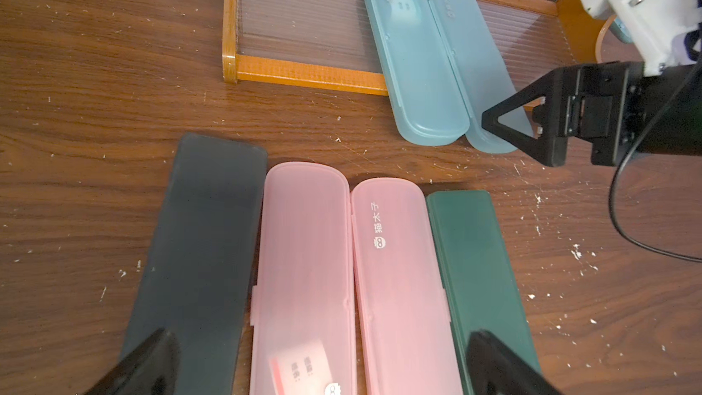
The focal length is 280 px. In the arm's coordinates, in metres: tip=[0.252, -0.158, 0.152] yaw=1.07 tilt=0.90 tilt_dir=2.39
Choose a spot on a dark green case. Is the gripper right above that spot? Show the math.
Dark green case: pixel (472, 260)
Spot straight below the gripper: (281, 316)
Error right in the image ≈ 0.167 m
Error up in the image ≈ 0.040 m
Image right, in the arm's axes = (cos(yaw), sin(yaw)) = (cos(1.07), sin(1.07)) = (0.480, 0.877)
Image up, in the arm's axes = (-sin(yaw), cos(yaw)) = (-0.877, 0.480)
Move = error right · image right + error up · image up = 0.167 · (0.480, 0.877) + 0.040 · (-0.877, 0.480) = (0.045, 0.166) m
Target = tip + move = (0.252, -0.158) + (0.045, 0.166) = (0.297, 0.008) m
Distance to move = √(0.045² + 0.166²) = 0.172 m
Lined up (within 0.02 m)? 0.172 ≥ 0.02, so no
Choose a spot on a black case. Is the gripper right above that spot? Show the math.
Black case: pixel (208, 235)
Spot straight below the gripper: (281, 316)
Error right in the image ≈ -0.056 m
Error up in the image ≈ 0.050 m
Image right, in the arm's axes = (cos(yaw), sin(yaw)) = (cos(1.07), sin(1.07)) = (0.480, 0.877)
Image up, in the arm's axes = (-sin(yaw), cos(yaw)) = (-0.877, 0.480)
Move = error right · image right + error up · image up = -0.056 · (0.480, 0.877) + 0.050 · (-0.877, 0.480) = (-0.071, -0.025) m
Target = tip + move = (0.252, -0.158) + (-0.071, -0.025) = (0.181, -0.183) m
Distance to move = √((-0.071)² + (-0.025)²) = 0.075 m
Lined up (within 0.02 m)? 0.075 ≥ 0.02, so no
